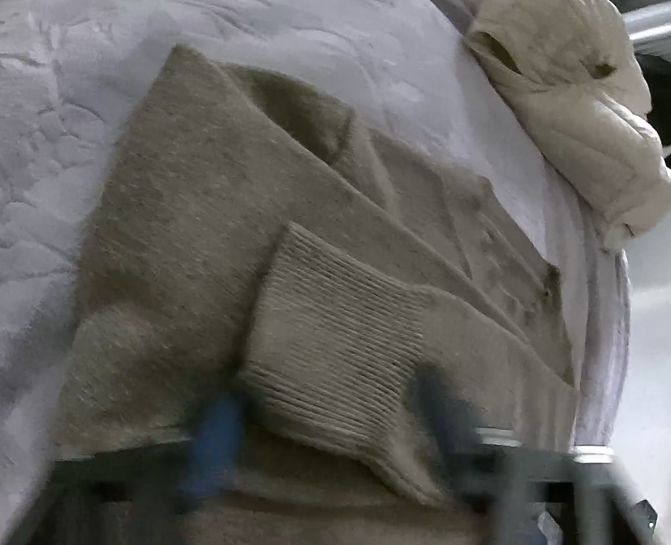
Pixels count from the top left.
- Would you say the surface at (578,346) or the surface at (66,143) is farther from the camera?
= surface at (578,346)
- Looking at this photo, what's the depth of the surface at (454,55), in meters? Digits only.
= 0.28
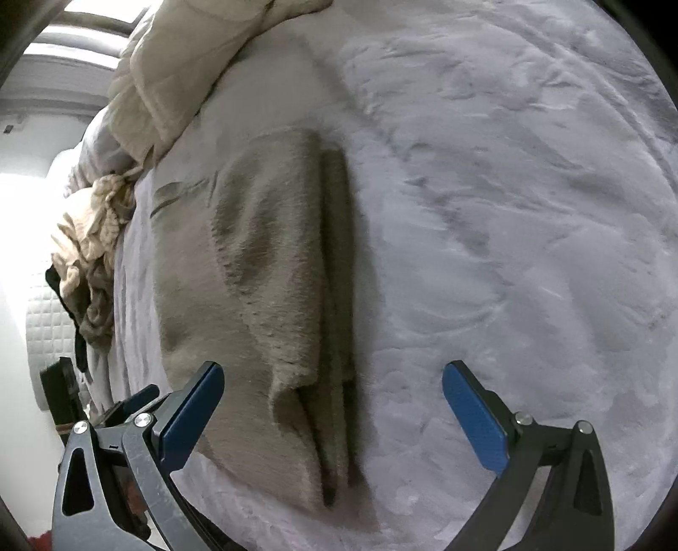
- Would you say the surface at (177,296) or the surface at (440,213) is farther from the camera?
= surface at (177,296)
- Looking at this photo, what's the depth of the surface at (288,417), in meters? Digits only.
= 0.15
